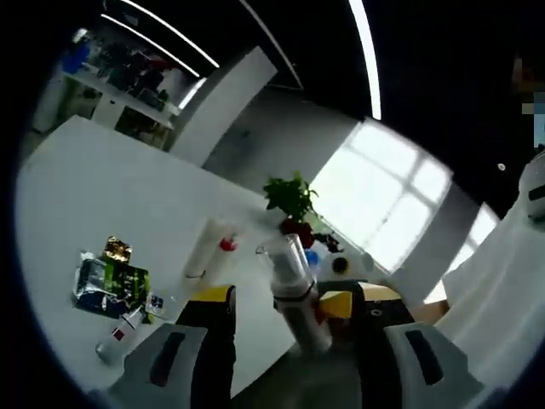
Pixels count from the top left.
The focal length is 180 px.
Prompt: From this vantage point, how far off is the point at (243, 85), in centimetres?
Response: About 225.8 centimetres

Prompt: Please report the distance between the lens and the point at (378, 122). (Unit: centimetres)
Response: About 230.2 centimetres

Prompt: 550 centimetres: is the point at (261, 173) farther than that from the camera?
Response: No

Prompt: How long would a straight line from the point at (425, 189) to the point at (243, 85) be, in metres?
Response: About 3.061 metres

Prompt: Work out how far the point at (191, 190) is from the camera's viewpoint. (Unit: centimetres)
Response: About 74.6 centimetres

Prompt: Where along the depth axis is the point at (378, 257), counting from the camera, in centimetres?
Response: About 207.1 centimetres

